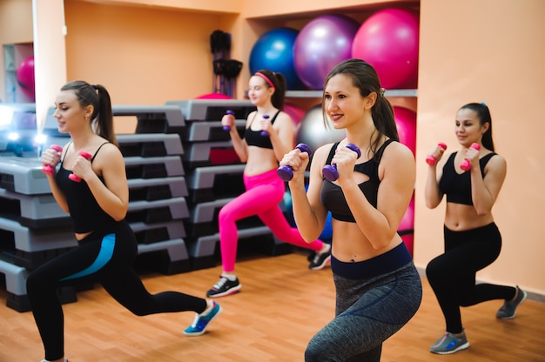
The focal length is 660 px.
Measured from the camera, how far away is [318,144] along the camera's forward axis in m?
5.14

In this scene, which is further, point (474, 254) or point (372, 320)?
point (474, 254)

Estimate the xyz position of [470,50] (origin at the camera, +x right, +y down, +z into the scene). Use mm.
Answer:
(1333, -882, 4477)

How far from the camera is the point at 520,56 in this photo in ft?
13.9

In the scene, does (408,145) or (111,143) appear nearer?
(111,143)

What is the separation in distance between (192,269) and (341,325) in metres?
3.19

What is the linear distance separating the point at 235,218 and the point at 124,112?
1096mm

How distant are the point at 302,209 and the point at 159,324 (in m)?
1.97

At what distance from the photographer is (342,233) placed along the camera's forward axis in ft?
7.42

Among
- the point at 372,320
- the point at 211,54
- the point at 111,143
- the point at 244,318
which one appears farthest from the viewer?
the point at 211,54

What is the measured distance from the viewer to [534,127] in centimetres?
422

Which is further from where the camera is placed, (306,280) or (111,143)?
(306,280)

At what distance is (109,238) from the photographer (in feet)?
9.70

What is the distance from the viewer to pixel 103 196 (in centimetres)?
287

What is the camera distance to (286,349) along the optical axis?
3.48m

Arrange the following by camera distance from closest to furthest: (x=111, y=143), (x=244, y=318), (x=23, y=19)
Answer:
(x=111, y=143), (x=244, y=318), (x=23, y=19)

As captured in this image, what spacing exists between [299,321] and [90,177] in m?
1.68

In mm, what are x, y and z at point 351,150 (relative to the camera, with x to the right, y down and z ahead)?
(240, -94, 2029)

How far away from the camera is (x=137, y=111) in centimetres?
477

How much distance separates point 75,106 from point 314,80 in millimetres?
2740

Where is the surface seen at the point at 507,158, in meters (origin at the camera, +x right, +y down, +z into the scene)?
(1.54, -0.15, 4.37)

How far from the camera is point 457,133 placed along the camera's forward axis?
138 inches

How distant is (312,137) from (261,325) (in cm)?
181
